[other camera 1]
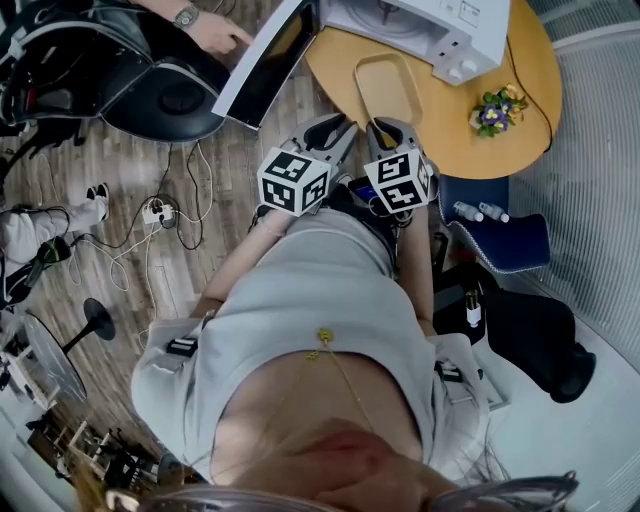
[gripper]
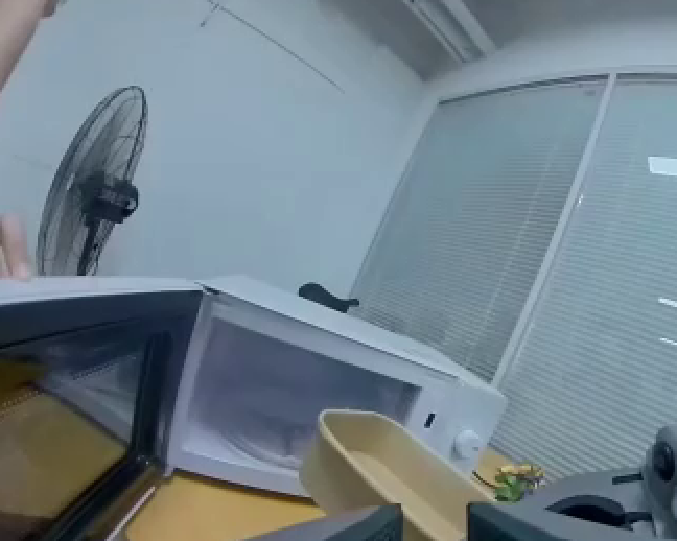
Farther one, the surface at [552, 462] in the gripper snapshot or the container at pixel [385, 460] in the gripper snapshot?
The surface at [552, 462] in the gripper snapshot

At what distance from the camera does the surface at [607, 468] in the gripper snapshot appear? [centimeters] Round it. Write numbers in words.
Fifty-three centimetres

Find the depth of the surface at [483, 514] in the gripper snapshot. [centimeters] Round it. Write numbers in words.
Seven centimetres

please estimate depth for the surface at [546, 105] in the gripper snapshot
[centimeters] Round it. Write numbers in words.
One hundred twenty-six centimetres

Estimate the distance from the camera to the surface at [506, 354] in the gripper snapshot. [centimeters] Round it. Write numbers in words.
Ninety-three centimetres

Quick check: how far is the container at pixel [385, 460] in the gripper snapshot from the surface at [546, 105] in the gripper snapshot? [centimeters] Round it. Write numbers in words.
One hundred sixty-seven centimetres

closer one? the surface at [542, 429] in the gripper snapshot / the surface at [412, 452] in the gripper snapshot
The surface at [412, 452] in the gripper snapshot

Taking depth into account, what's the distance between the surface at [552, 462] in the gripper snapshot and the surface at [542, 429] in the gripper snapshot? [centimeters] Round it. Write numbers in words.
Eleven centimetres

